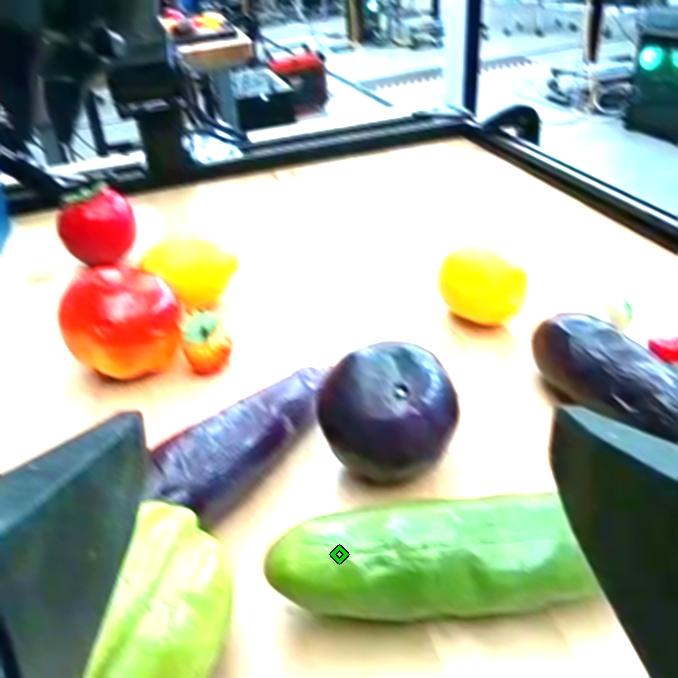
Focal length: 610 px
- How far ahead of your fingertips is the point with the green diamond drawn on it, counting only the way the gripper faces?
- about 0.086 m
